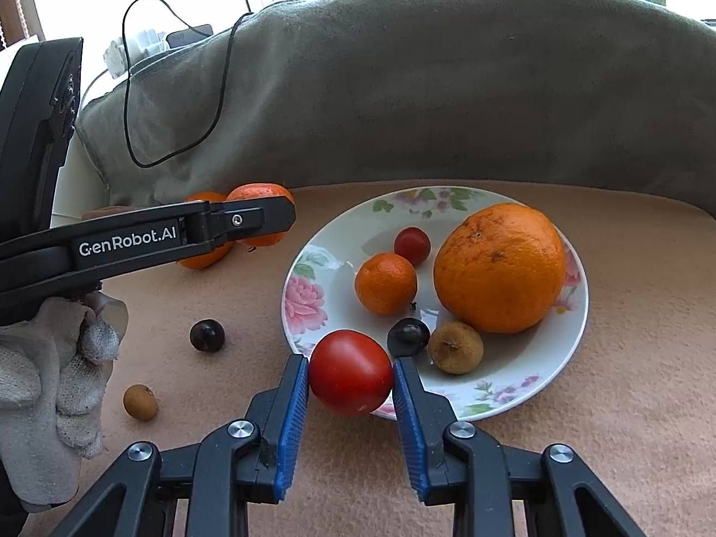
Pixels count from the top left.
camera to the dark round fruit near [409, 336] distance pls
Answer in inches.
Around 6.7 in.
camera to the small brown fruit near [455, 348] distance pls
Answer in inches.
Around 5.9 in.
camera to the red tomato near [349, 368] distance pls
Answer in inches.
Around 4.3 in.
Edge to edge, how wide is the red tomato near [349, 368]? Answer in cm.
Around 3.1 cm.
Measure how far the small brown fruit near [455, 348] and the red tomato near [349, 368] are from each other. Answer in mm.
Around 64 mm.
